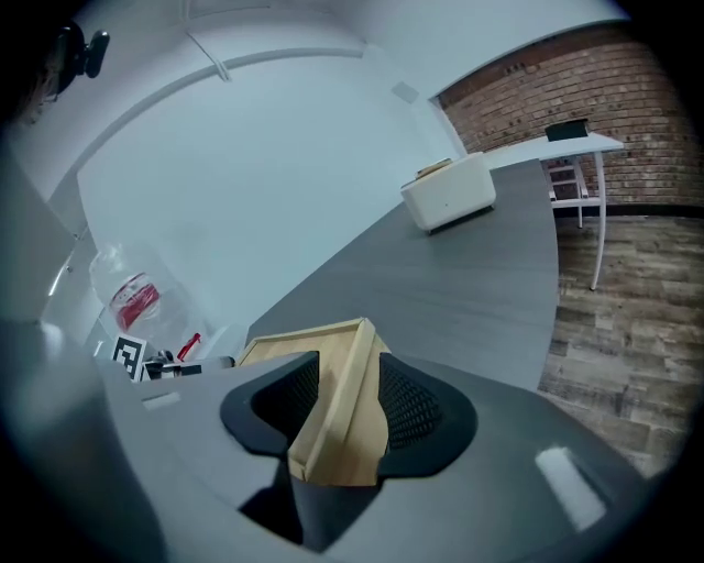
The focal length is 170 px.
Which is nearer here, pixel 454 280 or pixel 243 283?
pixel 454 280

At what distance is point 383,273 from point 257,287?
0.567m

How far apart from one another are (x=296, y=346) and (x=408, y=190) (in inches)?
14.28

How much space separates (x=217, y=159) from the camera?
51.8 cm

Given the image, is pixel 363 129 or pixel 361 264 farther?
pixel 363 129

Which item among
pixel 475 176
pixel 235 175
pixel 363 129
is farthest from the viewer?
pixel 363 129

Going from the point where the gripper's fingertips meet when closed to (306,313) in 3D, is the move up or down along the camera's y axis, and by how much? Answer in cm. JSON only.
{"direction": "down", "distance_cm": 4.1}

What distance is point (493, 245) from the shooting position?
0.217 meters

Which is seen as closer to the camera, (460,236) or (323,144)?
(460,236)

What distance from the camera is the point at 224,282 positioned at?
59.5 cm

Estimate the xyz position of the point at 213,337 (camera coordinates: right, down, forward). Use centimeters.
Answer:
(-47.0, 19.8, 44.8)

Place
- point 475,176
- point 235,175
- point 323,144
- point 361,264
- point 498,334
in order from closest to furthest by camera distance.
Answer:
point 498,334, point 475,176, point 361,264, point 235,175, point 323,144

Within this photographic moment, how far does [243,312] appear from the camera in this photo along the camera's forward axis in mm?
637

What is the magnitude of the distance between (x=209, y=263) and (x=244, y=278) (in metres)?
0.164

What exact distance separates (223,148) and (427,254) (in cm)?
93.6

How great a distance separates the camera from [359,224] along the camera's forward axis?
0.872 meters

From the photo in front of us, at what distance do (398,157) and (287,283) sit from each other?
3.561ft

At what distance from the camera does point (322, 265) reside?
2.507 feet

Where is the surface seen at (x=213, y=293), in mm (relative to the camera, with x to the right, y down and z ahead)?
(-581, 61, 574)

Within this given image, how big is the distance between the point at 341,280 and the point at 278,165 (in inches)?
25.57

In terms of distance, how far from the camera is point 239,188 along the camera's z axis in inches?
23.06

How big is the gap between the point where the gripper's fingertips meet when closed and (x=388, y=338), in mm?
116

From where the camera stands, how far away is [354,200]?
0.851m

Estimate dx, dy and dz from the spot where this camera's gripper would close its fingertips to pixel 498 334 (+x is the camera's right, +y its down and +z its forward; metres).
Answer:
(0.145, 0.000, 0.017)

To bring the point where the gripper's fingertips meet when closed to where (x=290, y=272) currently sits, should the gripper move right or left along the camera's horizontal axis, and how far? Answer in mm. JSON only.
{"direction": "left", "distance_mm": 275}

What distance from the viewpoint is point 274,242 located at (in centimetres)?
68.2

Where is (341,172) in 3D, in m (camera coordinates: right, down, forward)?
(-0.062, -0.572, 0.801)
